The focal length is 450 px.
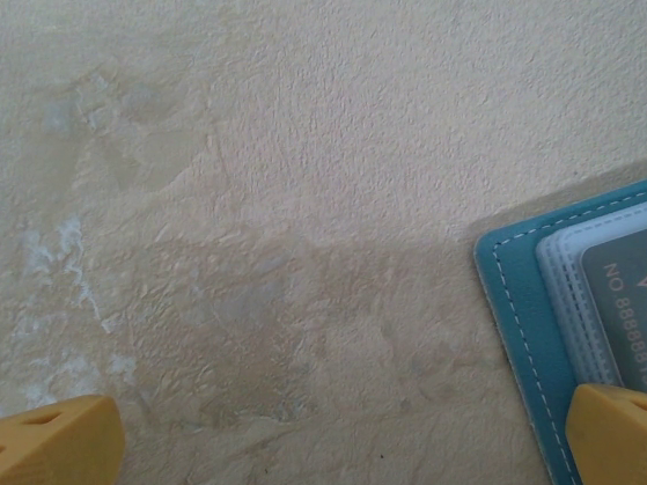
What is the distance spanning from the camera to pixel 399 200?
0.333 feet

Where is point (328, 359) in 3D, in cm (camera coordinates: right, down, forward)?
(0.1, 2.6, 10.0)

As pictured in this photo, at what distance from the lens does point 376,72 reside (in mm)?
104

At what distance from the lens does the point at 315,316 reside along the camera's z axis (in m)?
0.10

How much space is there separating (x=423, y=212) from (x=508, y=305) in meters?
0.03

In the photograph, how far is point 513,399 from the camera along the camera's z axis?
97 mm

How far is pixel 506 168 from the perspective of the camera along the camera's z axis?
3.98 inches

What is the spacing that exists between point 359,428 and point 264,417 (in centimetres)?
2.1

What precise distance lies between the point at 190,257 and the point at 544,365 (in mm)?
80

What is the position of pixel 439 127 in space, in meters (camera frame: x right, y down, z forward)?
(0.026, -0.026, 0.102)

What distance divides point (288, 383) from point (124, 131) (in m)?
0.07

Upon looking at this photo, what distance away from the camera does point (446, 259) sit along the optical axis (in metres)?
0.10

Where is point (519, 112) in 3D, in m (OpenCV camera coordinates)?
(0.045, -0.030, 0.102)

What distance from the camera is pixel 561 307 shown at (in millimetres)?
91

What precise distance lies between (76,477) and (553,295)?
0.10 meters

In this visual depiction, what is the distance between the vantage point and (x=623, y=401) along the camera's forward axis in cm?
7.7

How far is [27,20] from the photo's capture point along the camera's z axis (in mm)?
108

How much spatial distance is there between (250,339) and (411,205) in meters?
0.05
